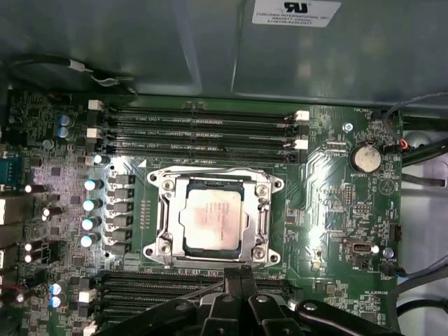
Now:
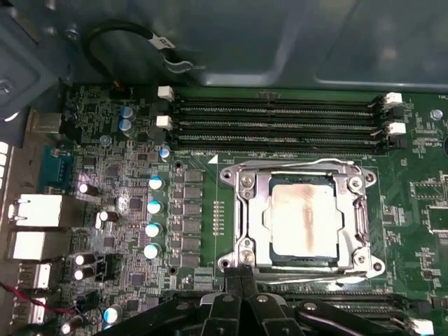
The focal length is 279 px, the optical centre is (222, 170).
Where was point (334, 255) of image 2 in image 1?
[237, 249]
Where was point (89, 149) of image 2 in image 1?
[35, 151]
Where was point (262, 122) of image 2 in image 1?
[186, 131]
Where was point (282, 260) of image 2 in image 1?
[193, 252]
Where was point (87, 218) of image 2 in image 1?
[36, 210]
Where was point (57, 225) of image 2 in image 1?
[3, 223]
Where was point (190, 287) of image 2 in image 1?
[120, 268]
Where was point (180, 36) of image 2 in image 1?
[97, 62]
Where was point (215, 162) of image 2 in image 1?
[144, 166]
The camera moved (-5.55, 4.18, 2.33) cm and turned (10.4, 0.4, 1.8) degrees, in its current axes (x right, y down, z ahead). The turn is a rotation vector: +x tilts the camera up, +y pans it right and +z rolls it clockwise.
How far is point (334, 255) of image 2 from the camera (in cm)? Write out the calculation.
Same point in image 1: (237, 249)
Lens distortion: small
Without the rotation = (237, 249) rotated by (-10.4, -0.4, -1.8) degrees = (240, 307)
Disparity in x = 240 - 334 = -94 px
Pixels from centre = 240 - 222 = 18 px
Depth = (focal length · move right - pixels from centre · move ahead) / disparity = (279 · (-5.55) - 18 · 2.33) / (-94) = (-1548.45 - 41.94) / (-94) = -1590.39 / (-94) = 16.9 cm
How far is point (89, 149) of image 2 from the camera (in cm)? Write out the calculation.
Same point in image 1: (35, 151)
Lens distortion: small
Without the rotation = (35, 151) rotated by (-10.4, -0.4, -1.8) degrees = (31, 208)
Disparity in y = 208 - 149 = 59 px
Pixels from centre = 208 - 170 = 38 px
Depth = (focal length · move down - pixels from centre · move ahead) / disparity = (279 · 4.18 - 38 · 2.33) / 59 = (1166.22 - 88.54) / 59 = 1077.68 / 59 = 18.3 cm
